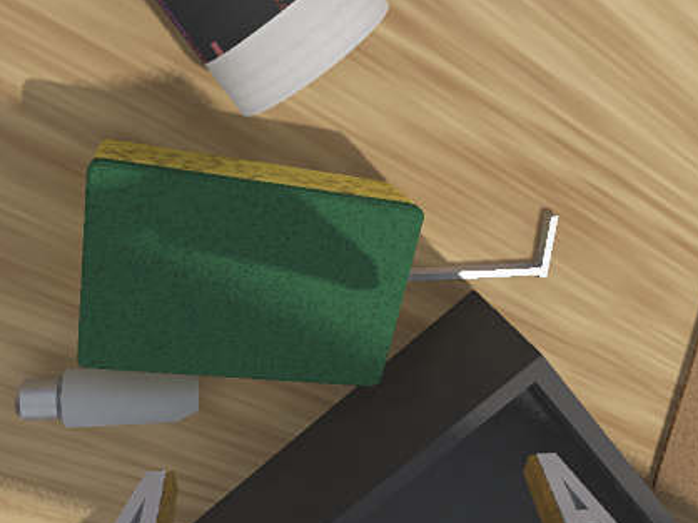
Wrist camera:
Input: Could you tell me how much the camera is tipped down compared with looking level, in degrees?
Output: 65°
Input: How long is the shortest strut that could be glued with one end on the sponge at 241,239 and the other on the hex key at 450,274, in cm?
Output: 0.5 cm
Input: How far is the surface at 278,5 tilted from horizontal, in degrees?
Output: 6°
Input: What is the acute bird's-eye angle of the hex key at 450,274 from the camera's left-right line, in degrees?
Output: 3°
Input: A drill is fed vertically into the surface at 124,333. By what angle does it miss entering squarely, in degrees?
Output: 0°
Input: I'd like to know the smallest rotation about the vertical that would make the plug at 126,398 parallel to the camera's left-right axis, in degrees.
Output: 5°
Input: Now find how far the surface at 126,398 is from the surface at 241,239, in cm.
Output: 6.6 cm
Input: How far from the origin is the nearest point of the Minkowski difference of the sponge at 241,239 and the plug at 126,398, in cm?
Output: 1.1 cm
